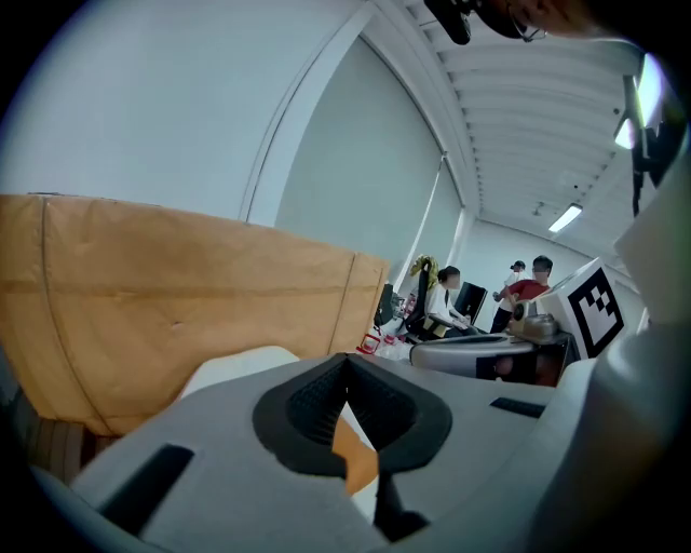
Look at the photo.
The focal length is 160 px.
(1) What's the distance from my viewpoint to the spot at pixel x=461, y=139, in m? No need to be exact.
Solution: Approx. 1.33 m.
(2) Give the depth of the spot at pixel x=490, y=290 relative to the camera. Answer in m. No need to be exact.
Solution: Approx. 2.91 m.
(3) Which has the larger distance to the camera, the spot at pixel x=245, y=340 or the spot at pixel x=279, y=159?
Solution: The spot at pixel x=245, y=340.
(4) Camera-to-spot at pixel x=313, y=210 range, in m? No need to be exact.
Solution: Approx. 0.83 m.
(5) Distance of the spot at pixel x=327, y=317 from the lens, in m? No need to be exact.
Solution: Approx. 0.83 m.
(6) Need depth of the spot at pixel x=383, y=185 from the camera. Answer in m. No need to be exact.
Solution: Approx. 1.11 m.
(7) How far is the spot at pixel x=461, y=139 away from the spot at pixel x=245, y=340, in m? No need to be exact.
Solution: Approx. 2.64 m.
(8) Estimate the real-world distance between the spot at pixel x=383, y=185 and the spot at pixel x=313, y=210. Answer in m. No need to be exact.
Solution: Approx. 0.62 m.
